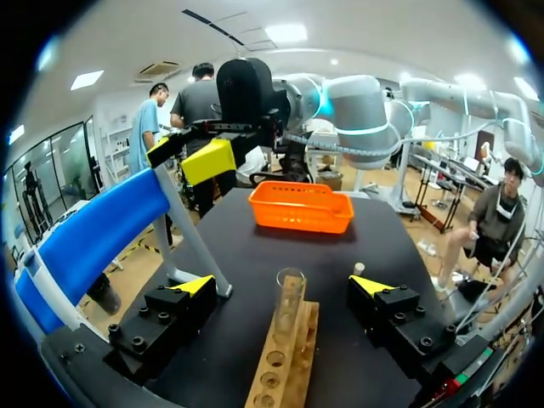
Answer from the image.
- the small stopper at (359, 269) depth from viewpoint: 35.2 cm
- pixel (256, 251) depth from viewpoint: 44.6 cm
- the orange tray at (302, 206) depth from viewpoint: 46.1 cm
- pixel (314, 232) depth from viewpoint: 50.8 cm
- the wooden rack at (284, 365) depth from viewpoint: 15.1 cm
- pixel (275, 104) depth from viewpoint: 19.3 cm
